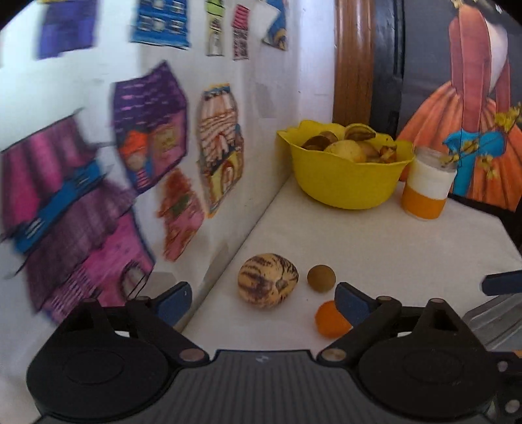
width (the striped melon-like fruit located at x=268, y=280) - 48 millimeters
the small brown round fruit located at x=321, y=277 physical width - 27 millimeters
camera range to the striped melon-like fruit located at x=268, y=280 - 195 millimeters
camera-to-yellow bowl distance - 297 millimeters
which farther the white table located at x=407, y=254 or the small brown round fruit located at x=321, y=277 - the white table
